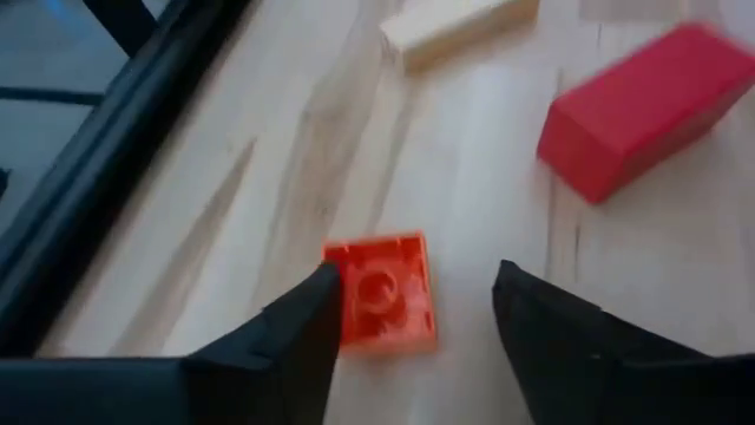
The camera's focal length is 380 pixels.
### pointing at the red brick at (644,106): required horizontal and vertical move
(in m) No need to be exact. Number only. Positive means right and down.
(+0.07, -0.05)

### Is the tan brick at (454,27) sitting left or right of the fingertips?
right

### How should the jaws travel relative to themselves to get to the small orange square brick at (380,293) (m)? No need to be exact. Number only. Positive means right and down and forward.
(-0.01, +0.00, +0.00)

### What advance is still needed to bring the fingertips level with the tan brick at (454,27) (m)? No need to be exact. Number only.
0.10

